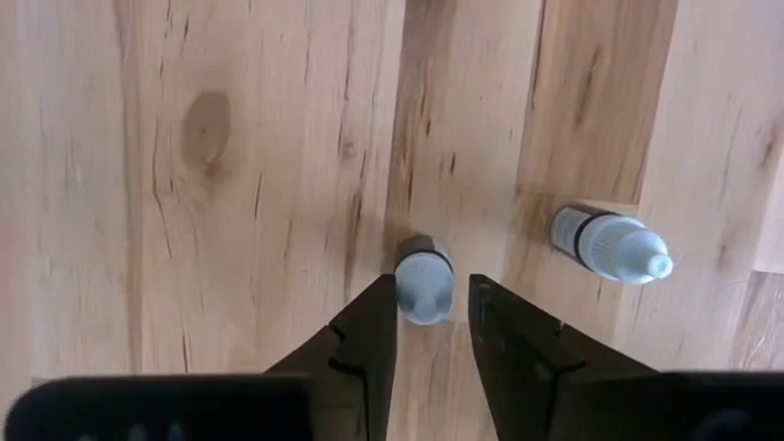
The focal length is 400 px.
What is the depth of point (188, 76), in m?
0.135
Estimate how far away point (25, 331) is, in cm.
14.9
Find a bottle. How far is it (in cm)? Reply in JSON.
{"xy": [605, 239], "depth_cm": 10.7}
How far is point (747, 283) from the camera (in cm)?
14.0
